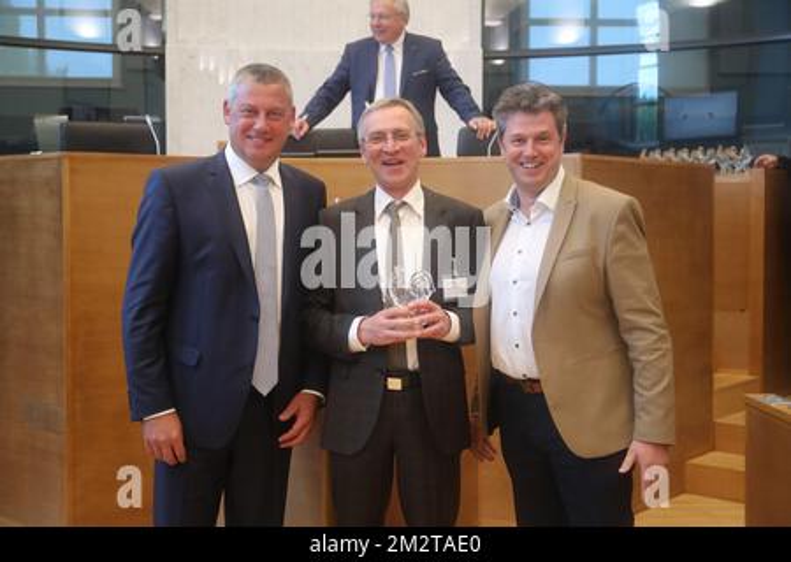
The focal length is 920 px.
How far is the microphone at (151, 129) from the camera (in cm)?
465.2
